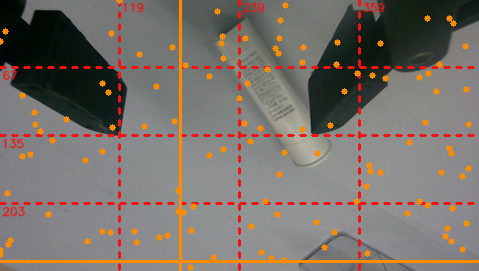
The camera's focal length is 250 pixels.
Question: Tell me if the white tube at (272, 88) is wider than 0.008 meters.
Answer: yes

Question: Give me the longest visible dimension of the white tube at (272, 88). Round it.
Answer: about 0.09 meters

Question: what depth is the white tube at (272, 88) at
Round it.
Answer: about 0.13 meters

